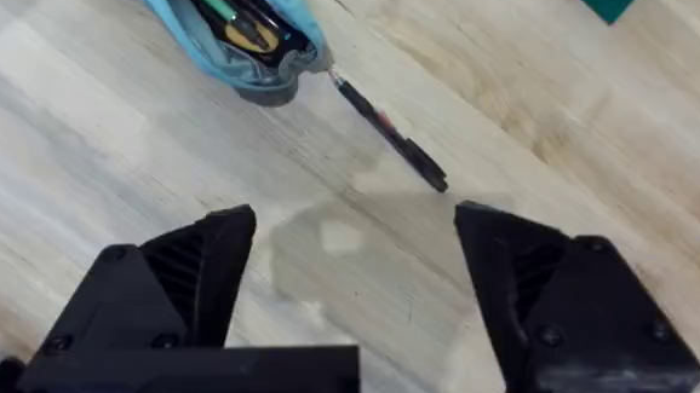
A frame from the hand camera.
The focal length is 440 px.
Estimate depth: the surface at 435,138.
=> 38.6 cm.
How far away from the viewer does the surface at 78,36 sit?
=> 37.3 cm.
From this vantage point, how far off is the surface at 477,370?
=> 39.3 cm.
